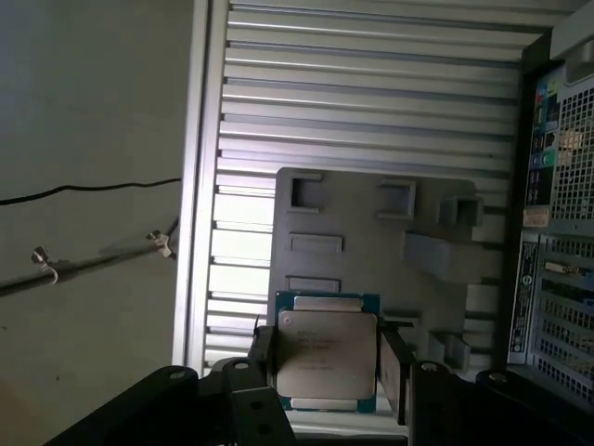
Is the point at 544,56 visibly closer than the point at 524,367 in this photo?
Yes

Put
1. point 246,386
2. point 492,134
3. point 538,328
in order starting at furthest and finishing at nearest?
point 492,134
point 538,328
point 246,386

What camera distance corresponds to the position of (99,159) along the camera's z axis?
4.062 feet

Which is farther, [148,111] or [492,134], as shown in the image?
[148,111]

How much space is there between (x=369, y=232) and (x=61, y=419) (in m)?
1.45

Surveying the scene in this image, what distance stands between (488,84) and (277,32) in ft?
0.78

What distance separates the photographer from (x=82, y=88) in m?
1.23

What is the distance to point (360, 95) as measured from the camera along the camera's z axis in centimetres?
40.1

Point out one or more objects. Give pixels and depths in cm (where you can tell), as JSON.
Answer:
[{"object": "cable", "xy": [81, 188]}, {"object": "case", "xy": [557, 233], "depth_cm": 33.2}, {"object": "floor", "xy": [94, 111], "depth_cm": 123.2}, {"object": "cpu", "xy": [327, 357], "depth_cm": 15.7}, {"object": "fixture plate", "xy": [371, 233], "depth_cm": 40.0}]

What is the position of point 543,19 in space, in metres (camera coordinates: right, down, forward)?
(0.266, -0.225, 0.393)

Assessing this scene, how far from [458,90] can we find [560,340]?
0.27 meters

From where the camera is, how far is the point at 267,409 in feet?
0.29

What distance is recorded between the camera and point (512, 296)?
0.39 metres

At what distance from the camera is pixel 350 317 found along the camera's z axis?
0.16 metres

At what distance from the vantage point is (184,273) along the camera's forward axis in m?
0.41

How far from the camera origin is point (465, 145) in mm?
401

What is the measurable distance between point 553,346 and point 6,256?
1547mm

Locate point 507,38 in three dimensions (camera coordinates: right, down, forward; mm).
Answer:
(227, -205, 394)
